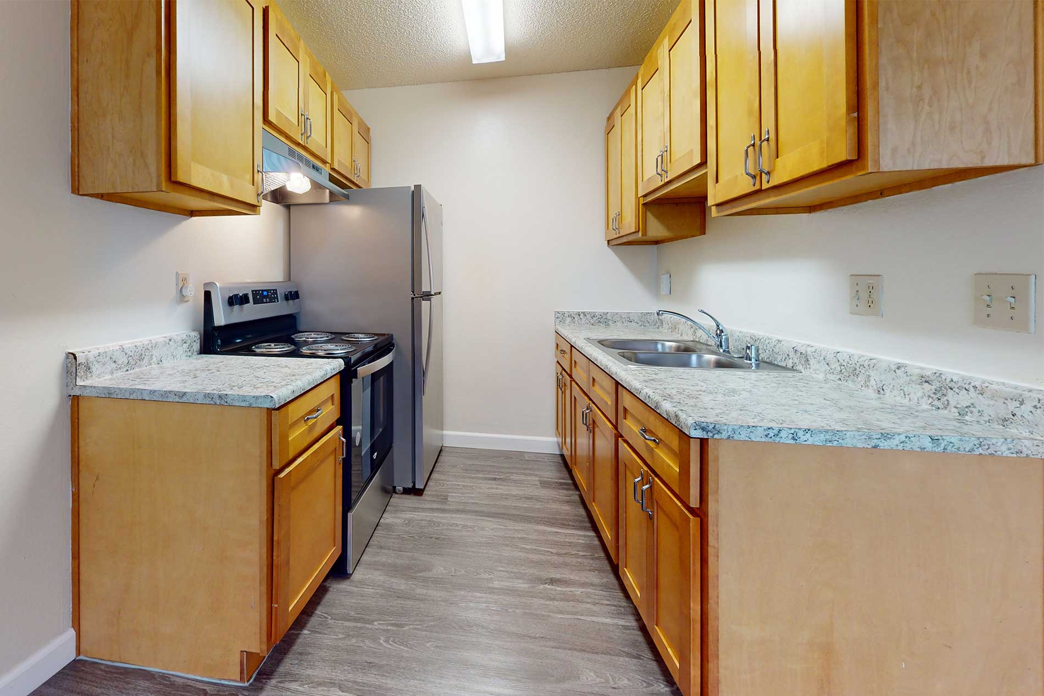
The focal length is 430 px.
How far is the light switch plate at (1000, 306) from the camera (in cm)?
91.2
